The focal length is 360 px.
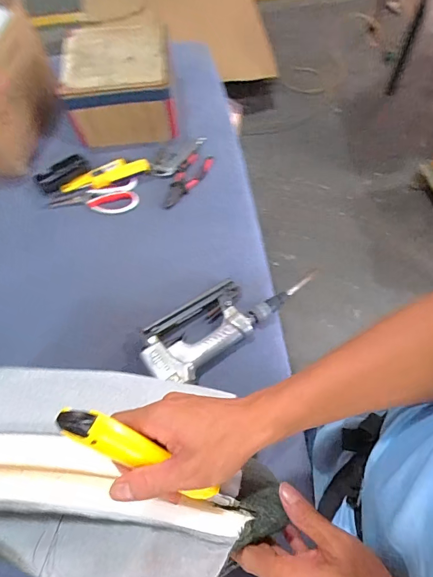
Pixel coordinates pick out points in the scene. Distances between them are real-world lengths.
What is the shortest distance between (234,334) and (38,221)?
1.418 ft

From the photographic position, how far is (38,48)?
0.75 metres

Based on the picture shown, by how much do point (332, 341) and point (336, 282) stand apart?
0.28 meters

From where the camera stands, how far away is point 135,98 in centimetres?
69.9

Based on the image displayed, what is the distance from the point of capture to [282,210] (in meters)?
1.63

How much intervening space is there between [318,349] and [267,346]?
2.804 ft

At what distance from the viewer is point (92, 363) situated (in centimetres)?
58.2

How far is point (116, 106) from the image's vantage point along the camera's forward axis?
2.320 feet

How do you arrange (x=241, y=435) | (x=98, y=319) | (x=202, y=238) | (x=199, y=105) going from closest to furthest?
(x=241, y=435), (x=98, y=319), (x=202, y=238), (x=199, y=105)

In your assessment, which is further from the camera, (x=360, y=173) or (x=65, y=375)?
(x=360, y=173)

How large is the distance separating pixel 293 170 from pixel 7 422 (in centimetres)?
153.8

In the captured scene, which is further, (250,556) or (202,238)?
(202,238)

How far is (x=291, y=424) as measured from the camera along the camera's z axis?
0.29 meters

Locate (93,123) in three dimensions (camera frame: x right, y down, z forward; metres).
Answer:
(-0.253, -0.339, 0.742)

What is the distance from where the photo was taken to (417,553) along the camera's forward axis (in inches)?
10.52

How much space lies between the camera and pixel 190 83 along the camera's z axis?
0.83 metres

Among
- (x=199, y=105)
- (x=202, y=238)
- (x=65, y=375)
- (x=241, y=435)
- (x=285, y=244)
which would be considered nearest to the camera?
(x=241, y=435)

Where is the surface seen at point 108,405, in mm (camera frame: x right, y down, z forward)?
(-120, 129, 397)

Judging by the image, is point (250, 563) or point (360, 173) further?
point (360, 173)

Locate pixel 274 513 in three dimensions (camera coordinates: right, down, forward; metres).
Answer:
(0.050, 0.194, 0.309)

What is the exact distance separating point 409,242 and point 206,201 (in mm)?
1166

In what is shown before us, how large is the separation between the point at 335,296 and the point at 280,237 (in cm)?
35.0

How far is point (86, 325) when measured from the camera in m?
0.61
